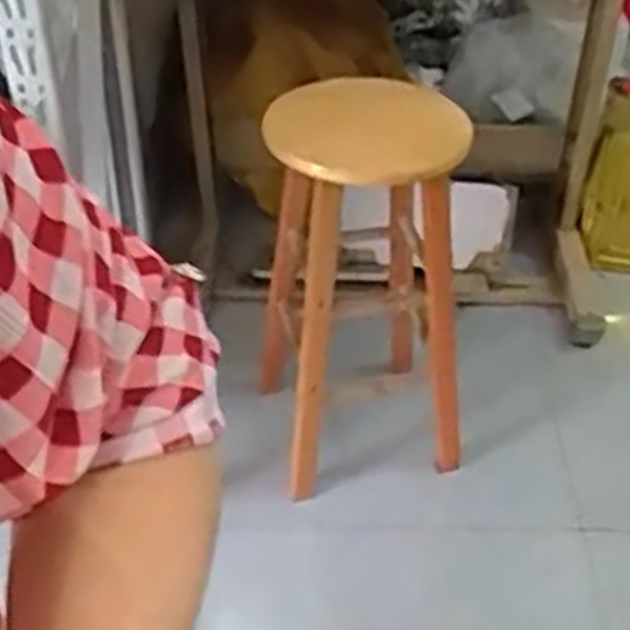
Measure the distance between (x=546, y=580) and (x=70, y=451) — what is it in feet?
4.15

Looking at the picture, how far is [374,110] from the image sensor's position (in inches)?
53.49

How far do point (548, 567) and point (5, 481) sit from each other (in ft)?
4.23

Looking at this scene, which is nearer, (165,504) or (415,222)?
(165,504)

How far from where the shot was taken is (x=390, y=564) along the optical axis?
4.826ft

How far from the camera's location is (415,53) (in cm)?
256.9

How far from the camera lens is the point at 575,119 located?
206.3 cm

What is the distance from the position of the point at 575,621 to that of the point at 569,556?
0.11 m

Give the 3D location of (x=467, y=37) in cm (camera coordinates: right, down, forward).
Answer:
(38.0, -68.4, 249.2)

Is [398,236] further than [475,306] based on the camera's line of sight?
No

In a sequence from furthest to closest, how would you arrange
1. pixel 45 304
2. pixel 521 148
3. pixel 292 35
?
pixel 292 35 → pixel 521 148 → pixel 45 304

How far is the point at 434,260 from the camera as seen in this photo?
154.9 centimetres

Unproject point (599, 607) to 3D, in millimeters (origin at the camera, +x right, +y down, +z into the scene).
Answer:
(415, 427, 1384)

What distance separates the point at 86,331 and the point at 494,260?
67.06 inches

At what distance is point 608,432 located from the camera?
1756 millimetres

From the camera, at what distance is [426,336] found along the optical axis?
157.8cm

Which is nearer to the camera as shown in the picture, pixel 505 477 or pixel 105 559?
pixel 105 559

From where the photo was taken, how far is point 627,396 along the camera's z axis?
1.84 metres

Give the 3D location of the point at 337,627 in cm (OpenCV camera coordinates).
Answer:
(3.3, 45.3, 137.4)

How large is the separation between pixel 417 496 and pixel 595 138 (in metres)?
0.92

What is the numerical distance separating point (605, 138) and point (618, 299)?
1.078 ft

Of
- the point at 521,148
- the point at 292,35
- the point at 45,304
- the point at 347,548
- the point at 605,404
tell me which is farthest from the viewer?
the point at 292,35

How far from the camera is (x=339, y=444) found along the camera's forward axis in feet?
5.28
